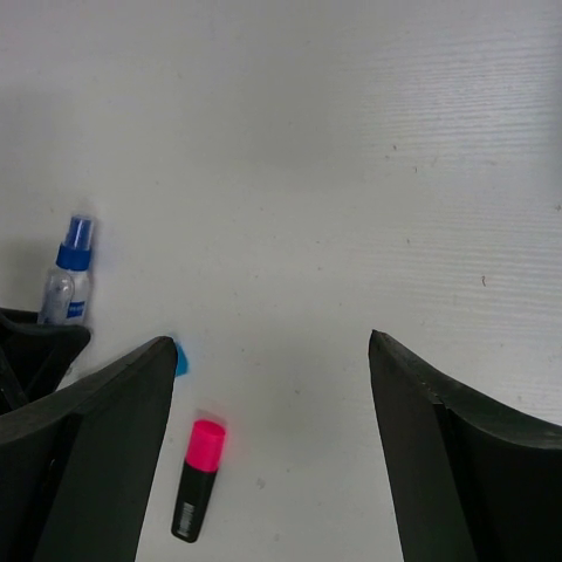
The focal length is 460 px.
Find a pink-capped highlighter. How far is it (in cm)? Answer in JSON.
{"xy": [208, 433], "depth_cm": 34.1}
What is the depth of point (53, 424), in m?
0.078
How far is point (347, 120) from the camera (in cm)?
29.0
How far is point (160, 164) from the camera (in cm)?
32.8
